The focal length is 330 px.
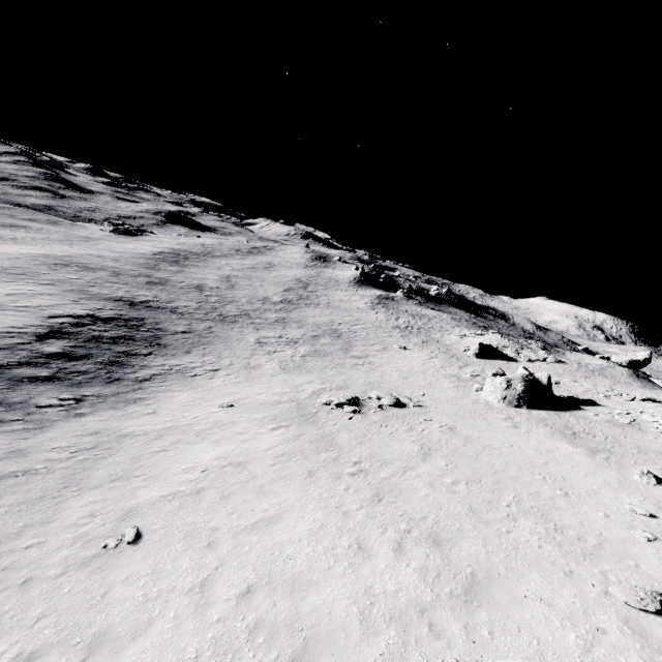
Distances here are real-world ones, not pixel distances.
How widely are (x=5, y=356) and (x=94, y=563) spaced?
718 inches

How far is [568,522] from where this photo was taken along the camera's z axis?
1066 centimetres

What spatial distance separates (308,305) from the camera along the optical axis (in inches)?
2530

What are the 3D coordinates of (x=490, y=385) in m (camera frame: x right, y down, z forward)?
(12.04, 4.09, 24.94)

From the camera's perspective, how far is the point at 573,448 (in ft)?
53.4

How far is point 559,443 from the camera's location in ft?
55.6

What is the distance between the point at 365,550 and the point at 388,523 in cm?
141

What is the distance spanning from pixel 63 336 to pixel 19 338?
106 inches

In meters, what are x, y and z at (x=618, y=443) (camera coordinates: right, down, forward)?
(14.76, 5.77, 17.02)

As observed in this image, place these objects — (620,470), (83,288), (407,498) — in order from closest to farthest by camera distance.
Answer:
(407,498), (620,470), (83,288)

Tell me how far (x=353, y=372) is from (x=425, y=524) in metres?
21.5

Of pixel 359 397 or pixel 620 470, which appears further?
pixel 359 397

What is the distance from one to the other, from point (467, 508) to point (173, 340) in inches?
1169

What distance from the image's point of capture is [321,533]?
396 inches

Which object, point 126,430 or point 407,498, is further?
point 126,430

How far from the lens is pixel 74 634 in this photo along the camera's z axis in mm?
6898

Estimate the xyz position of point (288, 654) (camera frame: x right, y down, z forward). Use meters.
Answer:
(-0.86, 6.44, 6.60)

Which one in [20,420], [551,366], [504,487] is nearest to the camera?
[504,487]

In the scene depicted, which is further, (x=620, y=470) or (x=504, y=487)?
(x=620, y=470)

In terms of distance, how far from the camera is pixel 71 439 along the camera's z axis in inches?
576

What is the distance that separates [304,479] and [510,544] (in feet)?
23.4

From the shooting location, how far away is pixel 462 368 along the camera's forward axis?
38656 mm

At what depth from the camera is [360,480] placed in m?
13.0
